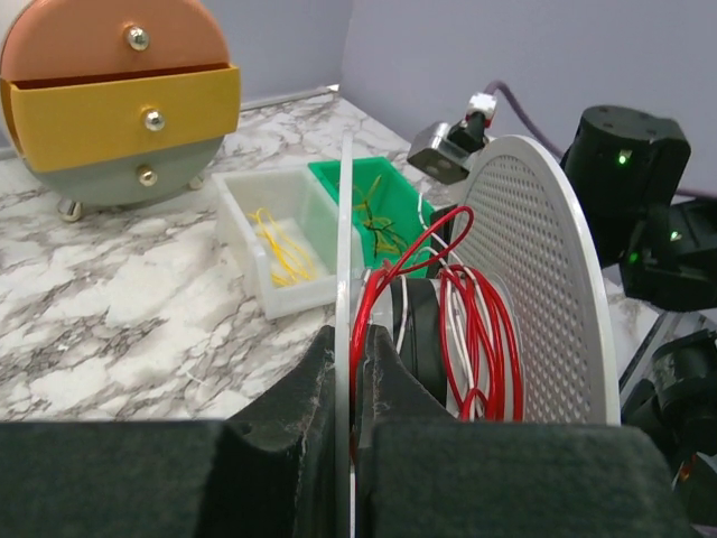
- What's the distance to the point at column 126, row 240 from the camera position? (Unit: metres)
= 0.561
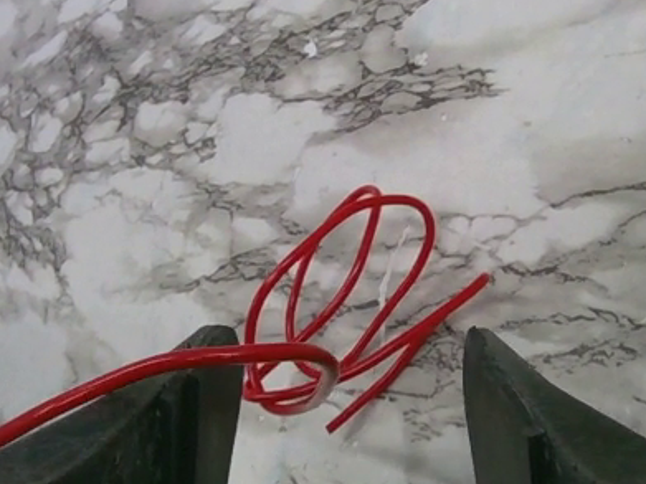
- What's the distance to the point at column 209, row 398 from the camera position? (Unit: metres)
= 0.121
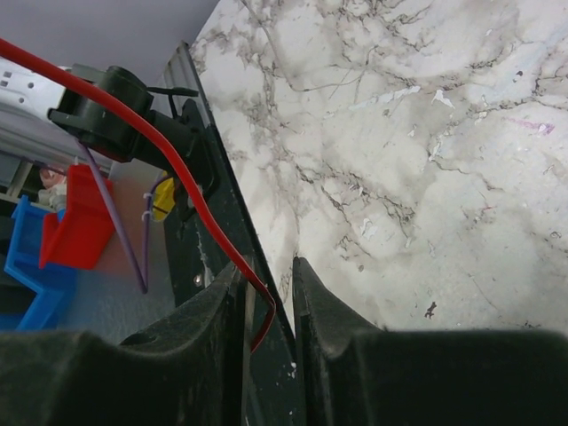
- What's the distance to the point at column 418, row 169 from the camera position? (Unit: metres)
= 0.234
